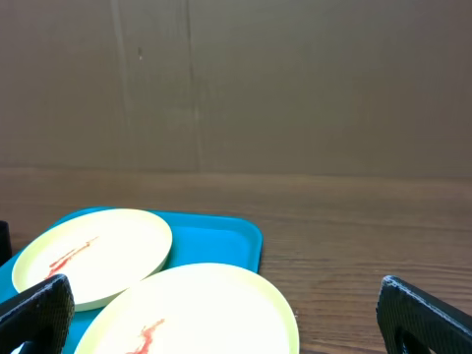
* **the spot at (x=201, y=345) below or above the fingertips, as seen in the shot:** below
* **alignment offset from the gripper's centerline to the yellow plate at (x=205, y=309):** 2 centimeters to the left and 18 centimeters down
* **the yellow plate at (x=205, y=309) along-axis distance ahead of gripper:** 16 centimeters
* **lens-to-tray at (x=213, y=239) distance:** 43 centimeters
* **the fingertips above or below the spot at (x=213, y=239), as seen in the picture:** below
